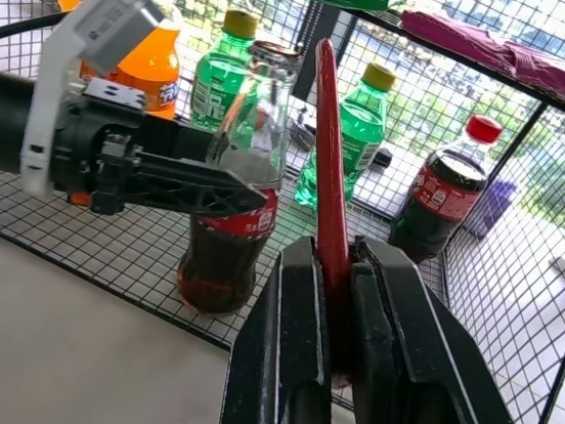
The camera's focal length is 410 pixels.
Is the surface at (228, 325) nearer the camera than the red bottle opener at (330, 199) is? Yes or no?
no
Depth of the surface at (431, 217) from the viewer?
about 0.376m
Am I right that the surface at (205, 254) is closer to the camera than the surface at (518, 147), or not? Yes or no?
yes
Depth-wise, which is further back, the surface at (192, 155) or the surface at (93, 68)?
the surface at (192, 155)
Estimate depth: the surface at (53, 91).
about 0.176m
Distance between the surface at (431, 217) and the red bottle opener at (330, 199) please
about 0.318m
